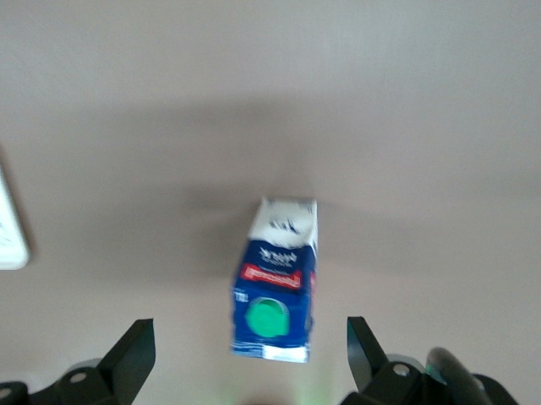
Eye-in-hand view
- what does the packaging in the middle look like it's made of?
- It looks like printed coated cardboard.
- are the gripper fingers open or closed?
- open, nothing held between them
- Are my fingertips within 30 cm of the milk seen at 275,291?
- Yep.
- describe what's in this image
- A blue and white carton with a red band and a green round patch sits on a plain pale surface, with two black gripper fingers at the bottom and part of a white object at the left edge.
